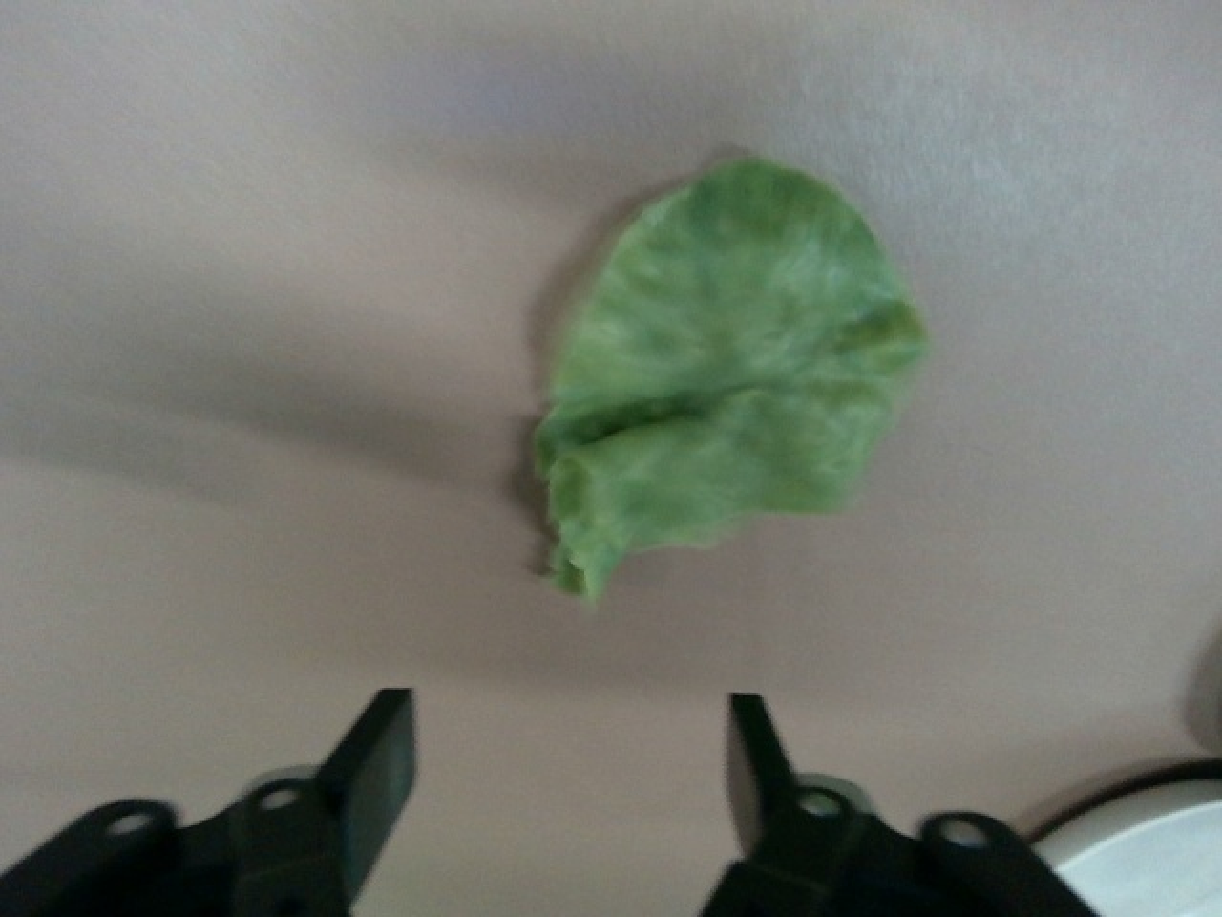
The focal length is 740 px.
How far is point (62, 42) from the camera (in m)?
0.160
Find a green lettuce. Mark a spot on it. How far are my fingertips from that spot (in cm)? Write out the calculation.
Where the fingertips would meet: pixel (570, 746), depth ≈ 16.4 cm
Green lettuce: pixel (739, 348), depth ≈ 21.9 cm
Forward = object depth - fingertip depth = 21.9 - 16.4 = 5.5 cm
Right of the fingertips ≈ 4.7 cm
Down from the fingertips ≈ -9.7 cm
Straight-line distance = sqrt(forward^2 + right^2 + down^2) = sqrt(5.5^2 + 4.7^2 + (-9.7)^2) = 12.1 cm
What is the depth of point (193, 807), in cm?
28.9
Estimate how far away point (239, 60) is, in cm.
16.6
